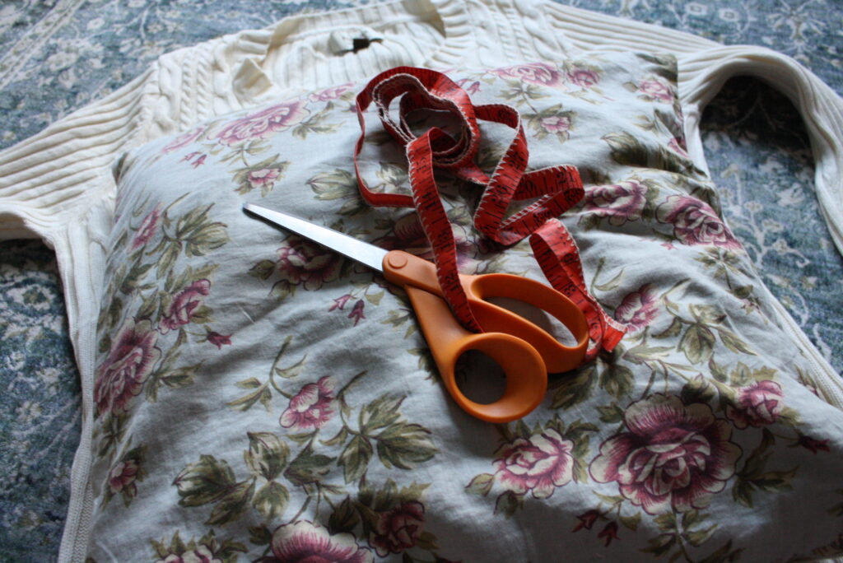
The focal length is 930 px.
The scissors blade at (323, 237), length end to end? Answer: Approximately 8.3 cm.
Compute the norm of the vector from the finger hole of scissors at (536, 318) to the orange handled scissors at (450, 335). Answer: About 5.0 cm apart.
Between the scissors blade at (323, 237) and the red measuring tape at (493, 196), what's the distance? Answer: Just about 9.9 cm.
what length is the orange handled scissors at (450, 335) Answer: Looks like 18.3 cm.
